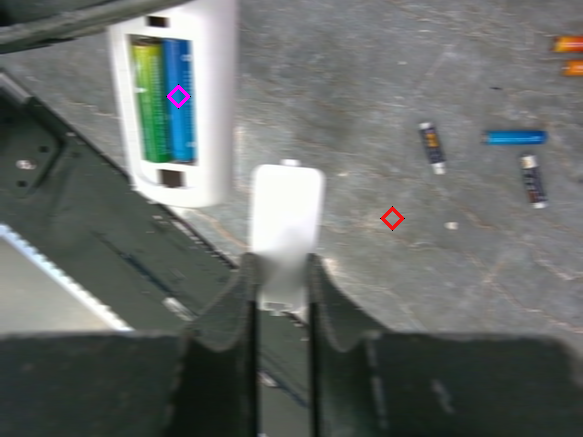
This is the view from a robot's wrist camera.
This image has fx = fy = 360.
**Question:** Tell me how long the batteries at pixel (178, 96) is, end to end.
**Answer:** I'd say 4.2cm.

